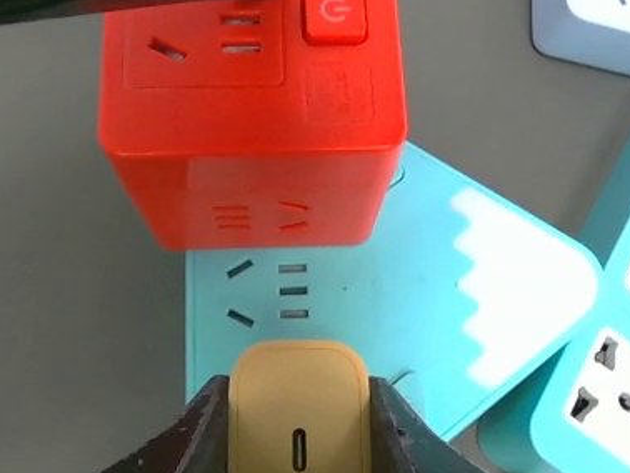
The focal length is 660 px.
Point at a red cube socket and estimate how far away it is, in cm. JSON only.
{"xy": [254, 112], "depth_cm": 11.6}
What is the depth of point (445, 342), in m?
0.170
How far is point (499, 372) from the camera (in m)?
0.171
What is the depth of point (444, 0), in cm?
25.5
